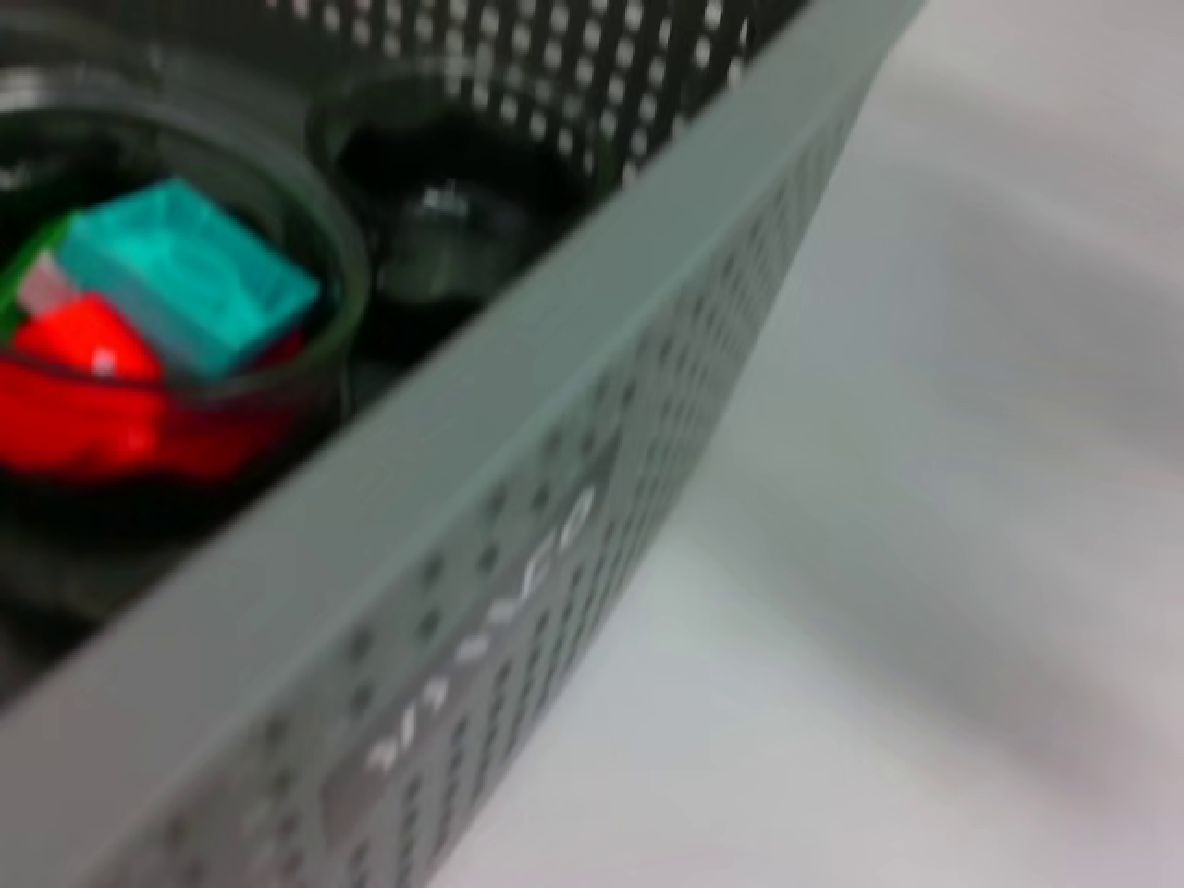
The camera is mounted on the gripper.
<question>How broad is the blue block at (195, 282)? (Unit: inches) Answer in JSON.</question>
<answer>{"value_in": 1.4}</answer>
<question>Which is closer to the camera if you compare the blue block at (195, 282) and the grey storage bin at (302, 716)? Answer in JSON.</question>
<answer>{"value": "grey storage bin"}</answer>
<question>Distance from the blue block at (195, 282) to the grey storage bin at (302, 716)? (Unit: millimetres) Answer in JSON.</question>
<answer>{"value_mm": 117}</answer>
